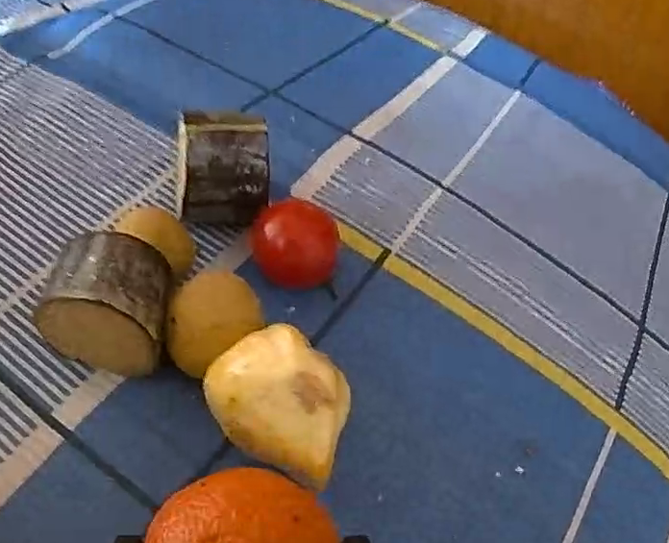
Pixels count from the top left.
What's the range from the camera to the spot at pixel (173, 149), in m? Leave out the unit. 0.209
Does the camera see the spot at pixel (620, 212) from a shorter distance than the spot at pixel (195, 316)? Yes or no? no
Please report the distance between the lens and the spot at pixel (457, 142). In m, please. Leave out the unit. 0.250
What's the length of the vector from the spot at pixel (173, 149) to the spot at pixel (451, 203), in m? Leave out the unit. 0.105
